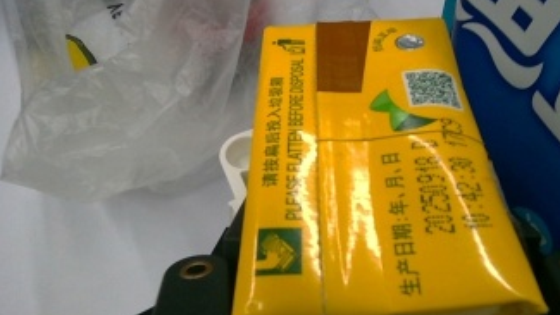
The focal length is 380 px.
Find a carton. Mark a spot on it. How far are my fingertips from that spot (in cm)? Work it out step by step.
Where the fingertips would meet: pixel (363, 197), depth ≈ 11.2 cm
Carton: pixel (374, 166), depth ≈ 7.6 cm
Ahead = object depth − fingertip depth = 7.6 − 11.2 = -3.6 cm
Right of the fingertips ≈ 0.0 cm
Down from the fingertips ≈ -0.8 cm
Total distance = √(ahead² + right² + down²) = √((-3.6)² + 0.0² + (-0.8)²) = 3.7 cm
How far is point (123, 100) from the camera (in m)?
0.158
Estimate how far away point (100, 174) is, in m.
0.160
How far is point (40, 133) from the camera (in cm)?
14.8
